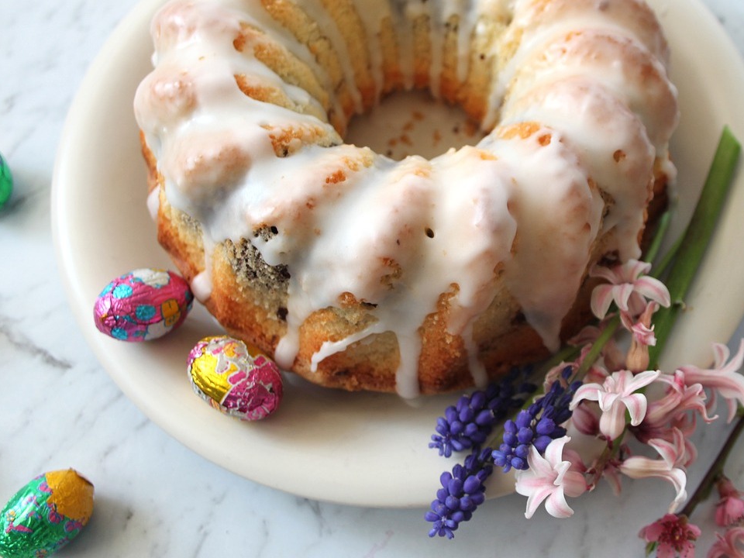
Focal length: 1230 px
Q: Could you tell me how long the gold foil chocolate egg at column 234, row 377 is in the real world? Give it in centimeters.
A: 3.3 centimetres
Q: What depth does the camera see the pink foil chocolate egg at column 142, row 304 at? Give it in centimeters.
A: 40.2 centimetres
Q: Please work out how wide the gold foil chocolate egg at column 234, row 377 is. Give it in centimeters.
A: 2.3 centimetres
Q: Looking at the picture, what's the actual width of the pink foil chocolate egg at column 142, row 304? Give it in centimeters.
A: 2.3 centimetres
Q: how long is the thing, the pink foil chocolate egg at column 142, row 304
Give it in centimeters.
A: 3.3 centimetres
